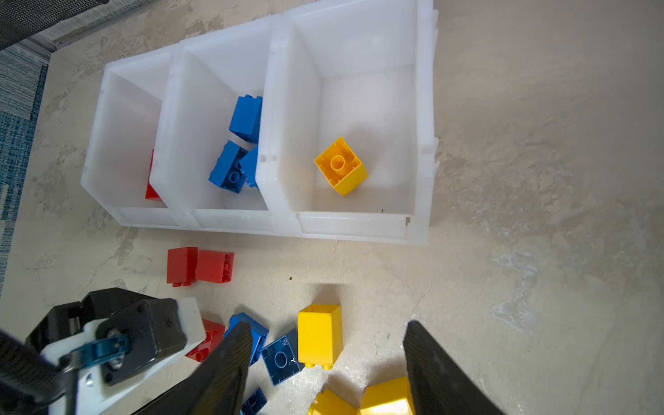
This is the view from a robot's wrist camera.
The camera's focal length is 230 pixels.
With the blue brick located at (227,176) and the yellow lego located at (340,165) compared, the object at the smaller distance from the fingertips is the yellow lego.
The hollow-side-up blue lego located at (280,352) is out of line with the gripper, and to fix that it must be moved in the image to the right.
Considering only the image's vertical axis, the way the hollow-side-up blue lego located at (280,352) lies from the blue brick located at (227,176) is down.
